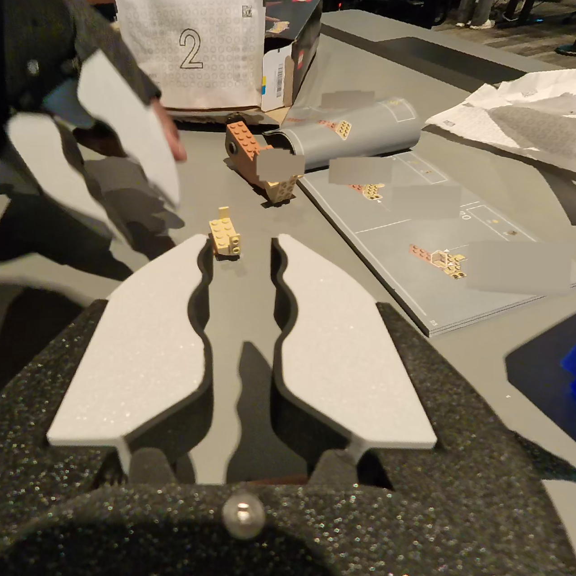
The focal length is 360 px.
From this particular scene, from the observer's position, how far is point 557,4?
469.6cm

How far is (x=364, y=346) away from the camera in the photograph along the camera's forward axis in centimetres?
8.6

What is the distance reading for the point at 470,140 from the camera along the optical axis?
0.393 metres

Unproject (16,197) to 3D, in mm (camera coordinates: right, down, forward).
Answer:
(-247, -83, 294)

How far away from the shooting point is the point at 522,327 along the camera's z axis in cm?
23.2

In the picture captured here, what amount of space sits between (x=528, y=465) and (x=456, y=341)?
16.3 centimetres

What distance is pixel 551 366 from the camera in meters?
0.215

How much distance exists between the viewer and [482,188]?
33.4 cm

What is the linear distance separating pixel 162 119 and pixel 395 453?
0.214m

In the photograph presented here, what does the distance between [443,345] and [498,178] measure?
0.679 feet

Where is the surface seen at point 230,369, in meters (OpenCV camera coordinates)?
(-0.033, 0.043, 0.198)

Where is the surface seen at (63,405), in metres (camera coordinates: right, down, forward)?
(-0.042, 0.022, 0.064)

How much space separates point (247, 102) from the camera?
0.420m

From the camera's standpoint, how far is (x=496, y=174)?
351mm

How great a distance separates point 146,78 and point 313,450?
0.223 meters

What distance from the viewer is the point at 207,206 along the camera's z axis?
0.298m
